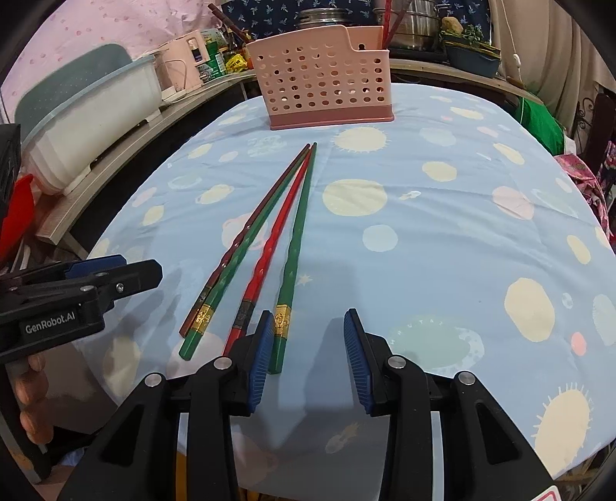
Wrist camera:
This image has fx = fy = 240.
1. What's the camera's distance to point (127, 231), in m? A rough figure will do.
I'd say 0.24 m.
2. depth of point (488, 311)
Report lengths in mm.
Maybe 110 mm.
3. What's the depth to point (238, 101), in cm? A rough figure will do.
Roughly 69 cm from the viewpoint.
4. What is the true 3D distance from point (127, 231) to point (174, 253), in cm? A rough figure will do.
I get 13 cm.
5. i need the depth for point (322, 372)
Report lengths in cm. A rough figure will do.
Maybe 11 cm.
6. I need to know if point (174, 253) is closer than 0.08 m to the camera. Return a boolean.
False
